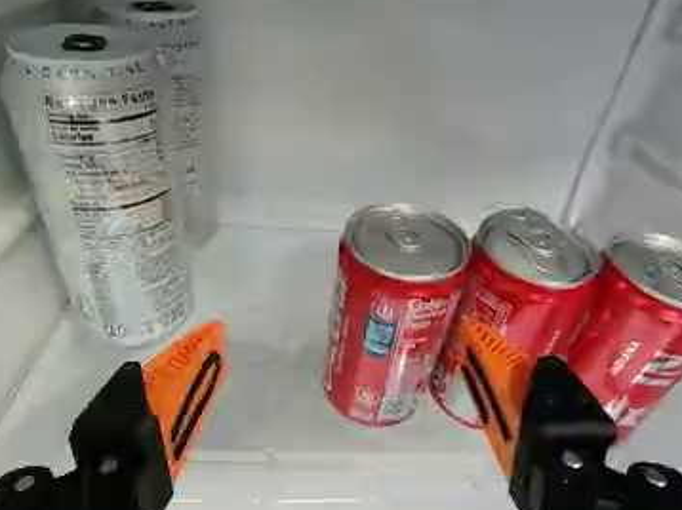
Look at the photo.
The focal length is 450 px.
In this image, the depth of the spot at pixel (x=31, y=132) is roughly 7in.
The spot at pixel (x=509, y=63) has a depth from the camera of 13in.
For the spot at pixel (x=67, y=259) versus the spot at pixel (x=601, y=505), the deeper object is the spot at pixel (x=67, y=259).
The distance between the lens and the white shelf seen at (x=286, y=509) is 8in.
